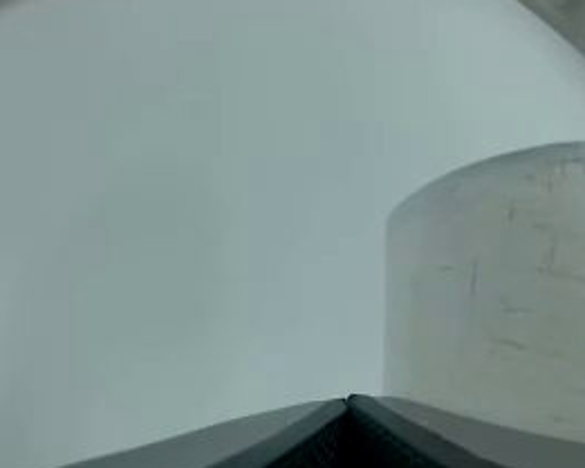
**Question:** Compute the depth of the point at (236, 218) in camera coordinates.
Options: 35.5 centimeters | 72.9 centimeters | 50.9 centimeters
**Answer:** 50.9 centimeters

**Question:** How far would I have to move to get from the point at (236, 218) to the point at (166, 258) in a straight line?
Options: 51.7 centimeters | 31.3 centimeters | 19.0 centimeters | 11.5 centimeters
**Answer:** 11.5 centimeters

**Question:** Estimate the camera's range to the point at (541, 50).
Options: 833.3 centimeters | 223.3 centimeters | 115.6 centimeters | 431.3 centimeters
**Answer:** 115.6 centimeters

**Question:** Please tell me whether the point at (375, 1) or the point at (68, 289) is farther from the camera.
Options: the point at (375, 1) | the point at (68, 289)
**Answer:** the point at (375, 1)

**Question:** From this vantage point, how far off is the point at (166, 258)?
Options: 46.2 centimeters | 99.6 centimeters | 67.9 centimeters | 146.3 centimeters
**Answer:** 46.2 centimeters

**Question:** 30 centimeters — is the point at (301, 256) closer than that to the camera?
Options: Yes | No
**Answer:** No

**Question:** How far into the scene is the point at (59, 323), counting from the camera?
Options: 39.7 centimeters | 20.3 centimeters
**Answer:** 39.7 centimeters

